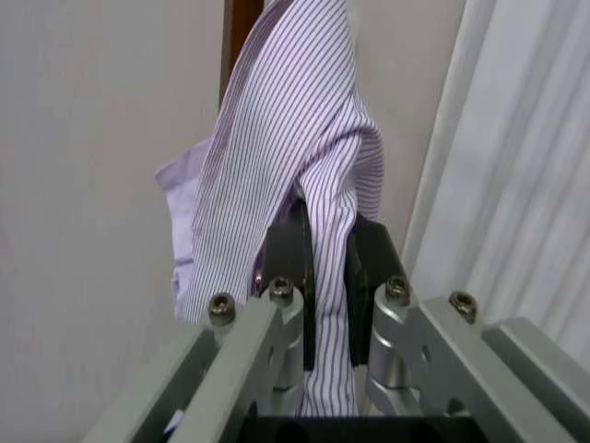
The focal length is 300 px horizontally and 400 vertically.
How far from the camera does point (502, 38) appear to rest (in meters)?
0.45

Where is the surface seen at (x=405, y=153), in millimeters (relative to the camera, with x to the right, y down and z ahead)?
(213, -98, 567)

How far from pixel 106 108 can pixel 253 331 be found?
42.5 cm

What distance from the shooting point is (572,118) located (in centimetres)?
39.2

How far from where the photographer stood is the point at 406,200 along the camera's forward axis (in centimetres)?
59.9

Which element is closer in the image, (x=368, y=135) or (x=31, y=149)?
(x=368, y=135)

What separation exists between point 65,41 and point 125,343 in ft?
1.16

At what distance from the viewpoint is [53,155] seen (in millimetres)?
394

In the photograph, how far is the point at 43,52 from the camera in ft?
1.19

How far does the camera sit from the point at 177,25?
40.1 cm

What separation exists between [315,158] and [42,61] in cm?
41.5

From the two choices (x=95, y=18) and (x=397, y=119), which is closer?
(x=95, y=18)

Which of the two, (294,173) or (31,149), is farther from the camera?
(31,149)

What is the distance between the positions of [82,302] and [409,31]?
61.3cm

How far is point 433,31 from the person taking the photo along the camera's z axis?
499 millimetres

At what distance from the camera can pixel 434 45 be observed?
508mm

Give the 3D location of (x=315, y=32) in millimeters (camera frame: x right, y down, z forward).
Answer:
(10, -60, 127)
